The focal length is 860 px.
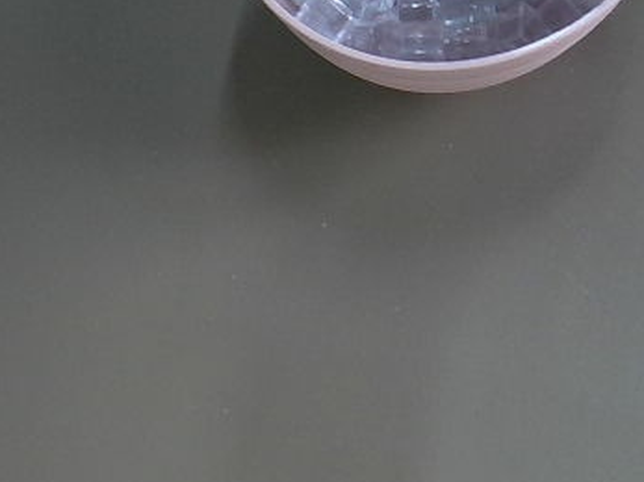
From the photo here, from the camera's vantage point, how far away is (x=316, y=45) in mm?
384

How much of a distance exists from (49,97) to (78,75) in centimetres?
2.1

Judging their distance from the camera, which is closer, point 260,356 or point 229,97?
point 260,356

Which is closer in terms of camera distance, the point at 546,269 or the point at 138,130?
the point at 546,269

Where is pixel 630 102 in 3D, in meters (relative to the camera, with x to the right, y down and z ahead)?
(0.154, -0.069, 0.443)

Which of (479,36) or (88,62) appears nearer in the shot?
(479,36)

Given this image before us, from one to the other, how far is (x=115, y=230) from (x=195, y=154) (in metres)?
0.060

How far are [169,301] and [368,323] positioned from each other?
0.348ft

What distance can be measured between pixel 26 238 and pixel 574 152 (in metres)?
0.294

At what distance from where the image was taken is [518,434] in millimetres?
410

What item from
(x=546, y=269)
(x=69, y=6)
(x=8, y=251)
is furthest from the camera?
(x=69, y=6)

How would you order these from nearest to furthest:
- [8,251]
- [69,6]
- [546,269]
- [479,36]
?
[479,36], [546,269], [8,251], [69,6]

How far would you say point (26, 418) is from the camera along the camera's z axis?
0.446 m

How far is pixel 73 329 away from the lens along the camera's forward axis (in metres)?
0.455

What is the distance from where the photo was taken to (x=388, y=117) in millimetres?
459

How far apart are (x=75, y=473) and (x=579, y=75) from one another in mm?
331

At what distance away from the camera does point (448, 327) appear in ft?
1.403

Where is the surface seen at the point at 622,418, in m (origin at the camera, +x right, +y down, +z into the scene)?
(0.142, 0.084, 0.406)

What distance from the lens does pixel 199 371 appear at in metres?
0.440

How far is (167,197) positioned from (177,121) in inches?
1.71

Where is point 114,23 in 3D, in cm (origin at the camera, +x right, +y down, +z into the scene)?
(-11.8, -12.3, 49.6)

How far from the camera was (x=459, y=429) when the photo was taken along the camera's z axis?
0.415m

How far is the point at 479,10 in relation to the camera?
40.7 cm
